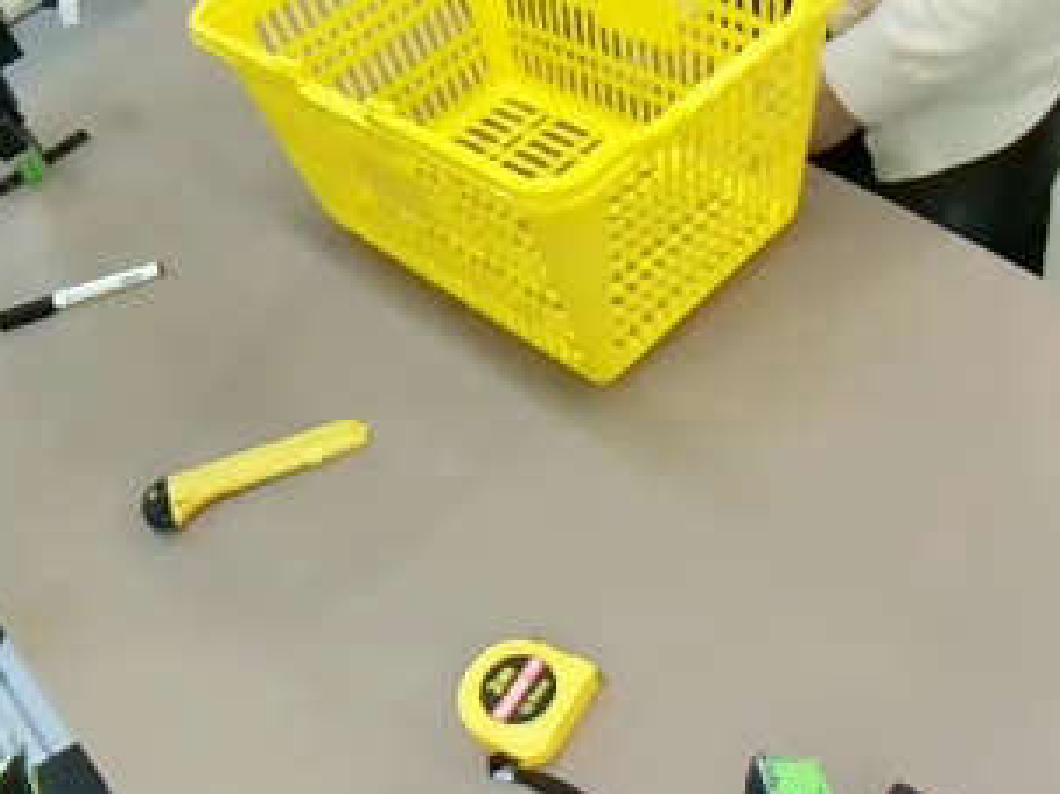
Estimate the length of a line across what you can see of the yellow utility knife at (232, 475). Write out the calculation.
Actual size ≈ 14.1 cm
Edges: (144, 515), (355, 421)
Size in pixels = √((355 − 144)² + (515 − 421)²) = 231 px
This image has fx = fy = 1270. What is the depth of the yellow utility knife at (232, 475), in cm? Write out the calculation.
Distance = focal length × actual size / size in pixels = 1270 × 14.1 / 231 = 77.5 cm
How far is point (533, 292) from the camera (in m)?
0.695
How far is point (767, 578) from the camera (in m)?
0.629
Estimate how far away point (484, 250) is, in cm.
70.5
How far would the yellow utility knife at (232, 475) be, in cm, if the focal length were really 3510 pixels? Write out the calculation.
Distance = focal length × actual size / size in pixels = 3510 × 14.1 / 231 = 214.2 cm
